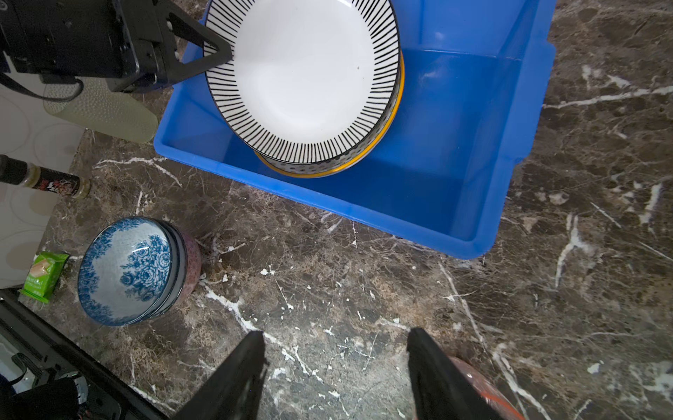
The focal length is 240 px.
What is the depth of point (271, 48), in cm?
26.2
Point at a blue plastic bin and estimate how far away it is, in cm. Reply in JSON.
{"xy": [426, 188], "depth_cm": 27.2}
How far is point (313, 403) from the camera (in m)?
0.27
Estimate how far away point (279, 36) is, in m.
0.26
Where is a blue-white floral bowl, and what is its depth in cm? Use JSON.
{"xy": [127, 263], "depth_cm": 31.5}
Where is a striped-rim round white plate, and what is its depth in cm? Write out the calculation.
Pixel: (302, 91)
Edges: (208, 82), (397, 82)
Span in pixels = 397 − 208 = 189 px
Actual span ≈ 20.2 cm
Depth = focal length × actual span ÷ span in pixels = 240 × 20.2 ÷ 189 = 25.7 cm
